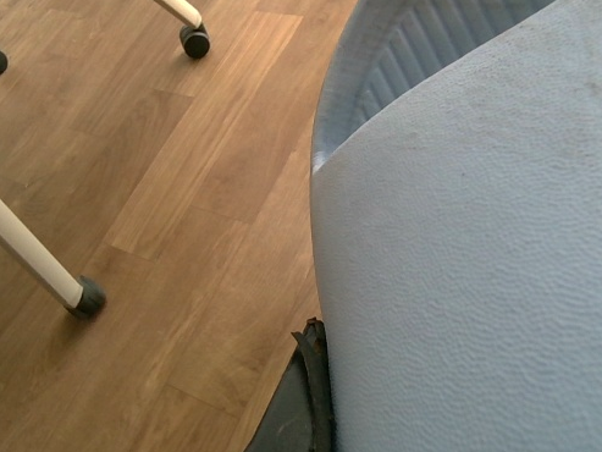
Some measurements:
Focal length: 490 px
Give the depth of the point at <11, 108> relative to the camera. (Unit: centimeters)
99.7 cm
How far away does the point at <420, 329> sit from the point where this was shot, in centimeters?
6.5 cm
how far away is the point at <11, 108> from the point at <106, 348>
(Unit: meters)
0.629 m
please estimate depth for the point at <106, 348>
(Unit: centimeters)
66.2 cm
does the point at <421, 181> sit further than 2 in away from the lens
yep
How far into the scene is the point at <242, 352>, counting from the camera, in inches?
23.7 in
